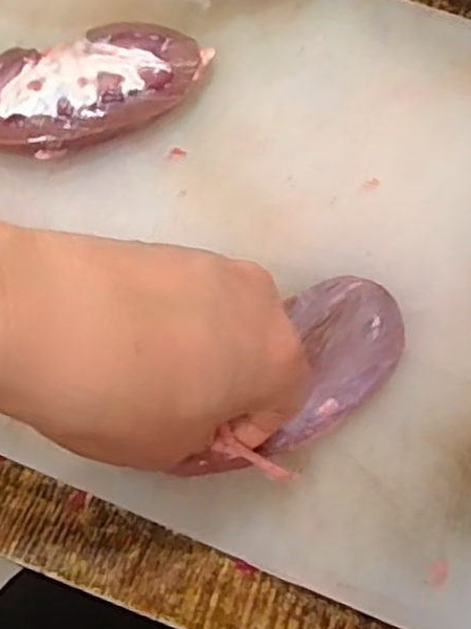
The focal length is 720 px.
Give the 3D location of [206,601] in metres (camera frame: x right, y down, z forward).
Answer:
(-0.011, 0.112, 0.285)

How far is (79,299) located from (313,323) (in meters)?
0.145

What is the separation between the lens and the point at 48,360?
0.174 m

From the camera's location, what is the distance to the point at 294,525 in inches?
11.31

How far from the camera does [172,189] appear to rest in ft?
1.094

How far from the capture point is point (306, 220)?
33.5 centimetres

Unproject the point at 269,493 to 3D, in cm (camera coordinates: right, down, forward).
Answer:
(1.4, 7.1, 29.0)

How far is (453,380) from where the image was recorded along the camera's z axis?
12.25 inches

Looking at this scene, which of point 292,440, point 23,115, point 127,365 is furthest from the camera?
point 23,115

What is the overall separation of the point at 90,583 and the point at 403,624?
12.1 cm

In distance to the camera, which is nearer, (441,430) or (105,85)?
(441,430)

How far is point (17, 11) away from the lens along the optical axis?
1.196 ft

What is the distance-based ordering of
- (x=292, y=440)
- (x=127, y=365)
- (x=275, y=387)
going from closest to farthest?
1. (x=127, y=365)
2. (x=275, y=387)
3. (x=292, y=440)

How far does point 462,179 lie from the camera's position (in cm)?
34.4

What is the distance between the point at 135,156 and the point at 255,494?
0.162 m

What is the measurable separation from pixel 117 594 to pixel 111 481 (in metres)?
0.043

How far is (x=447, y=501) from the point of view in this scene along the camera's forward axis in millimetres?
291

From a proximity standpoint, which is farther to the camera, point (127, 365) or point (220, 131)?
point (220, 131)

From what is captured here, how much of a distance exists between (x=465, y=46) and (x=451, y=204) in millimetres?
92

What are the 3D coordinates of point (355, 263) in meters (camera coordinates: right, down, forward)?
(0.055, -0.024, 0.329)

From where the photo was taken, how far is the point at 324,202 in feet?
1.112

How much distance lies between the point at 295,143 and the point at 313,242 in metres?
0.054
